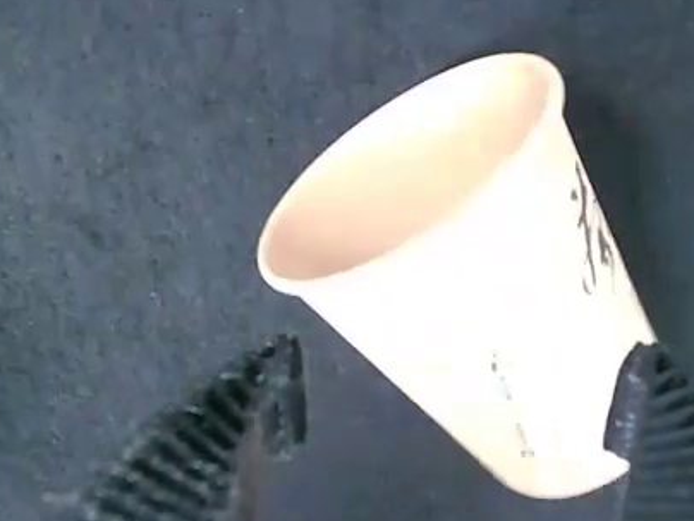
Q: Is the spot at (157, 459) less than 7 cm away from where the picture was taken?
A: No.
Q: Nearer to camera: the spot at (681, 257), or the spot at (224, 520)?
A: spot at (224, 520)
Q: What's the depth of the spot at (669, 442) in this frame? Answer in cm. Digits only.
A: 9.9
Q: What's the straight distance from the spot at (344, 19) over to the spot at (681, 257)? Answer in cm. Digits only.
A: 11.4
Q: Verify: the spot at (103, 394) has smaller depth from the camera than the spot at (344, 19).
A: No.
